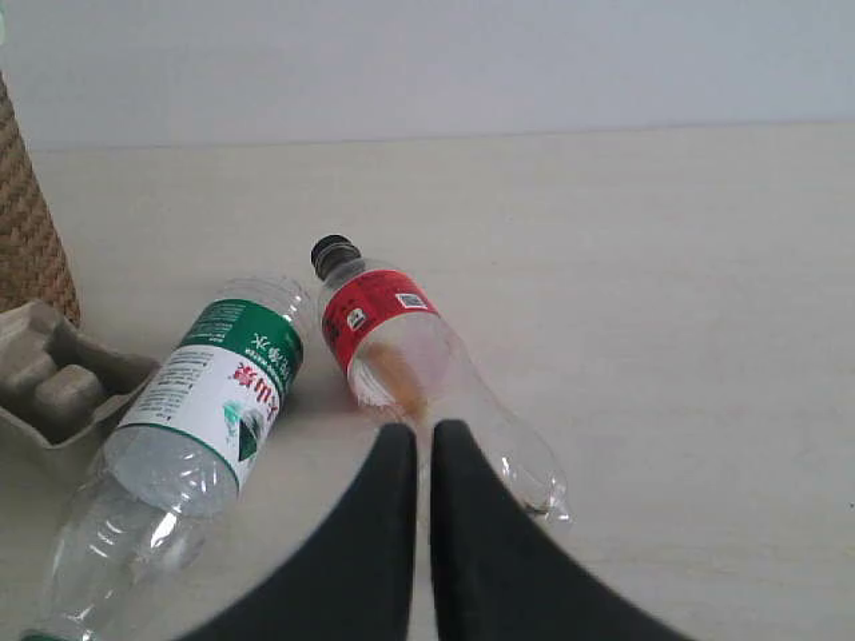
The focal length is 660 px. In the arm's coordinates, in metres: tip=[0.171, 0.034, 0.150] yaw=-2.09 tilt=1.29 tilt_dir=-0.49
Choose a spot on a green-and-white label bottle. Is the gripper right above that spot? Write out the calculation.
Green-and-white label bottle: pixel (201, 415)
Going straight down, the gripper lands: below the picture
Offset right in the picture ≈ -0.109 m
Offset up in the picture ≈ 0.129 m
Picture right, in the arm's axes = (cos(yaw), sin(yaw)) = (cos(-2.09), sin(-2.09)) = (-0.496, -0.868)
Picture up, in the arm's axes = (-sin(yaw), cos(yaw)) = (0.868, -0.496)
Move = offset right · picture right + offset up · picture up = -0.109 · (-0.496, -0.868) + 0.129 · (0.868, -0.496) = (0.166, 0.031) m
New position = tip + move = (0.171, 0.034) + (0.166, 0.031) = (0.337, 0.065) m
Length of the move = √(0.166² + 0.031²) = 0.169 m
Lined up (within 0.02 m)? 0.169 ≥ 0.02, so no
